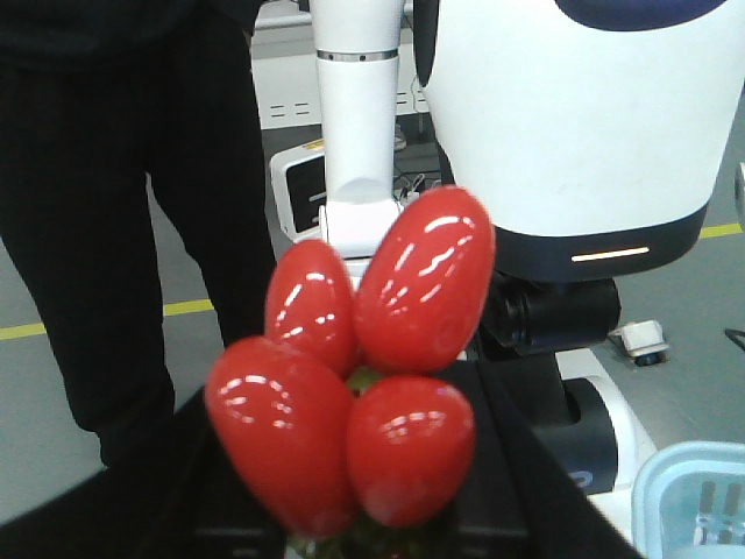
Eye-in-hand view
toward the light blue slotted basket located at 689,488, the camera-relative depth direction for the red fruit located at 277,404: farther
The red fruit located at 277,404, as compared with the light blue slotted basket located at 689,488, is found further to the left in the image.
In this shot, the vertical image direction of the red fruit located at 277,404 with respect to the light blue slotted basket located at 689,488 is up.
